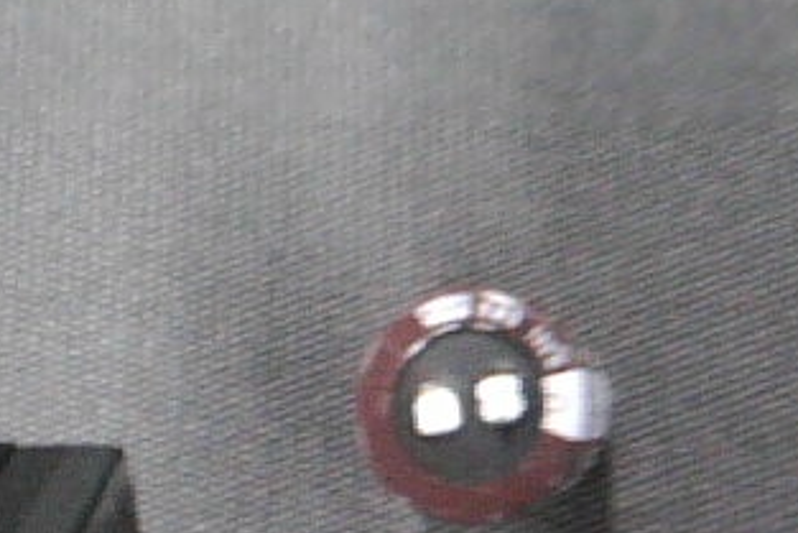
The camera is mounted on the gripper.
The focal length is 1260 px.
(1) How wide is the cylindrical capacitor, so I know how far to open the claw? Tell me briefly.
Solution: Measured across, the cylindrical capacitor comes to 3.1 centimeters.
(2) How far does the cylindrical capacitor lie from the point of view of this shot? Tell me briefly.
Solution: The cylindrical capacitor lies at roughly 16.5 centimeters from the camera.
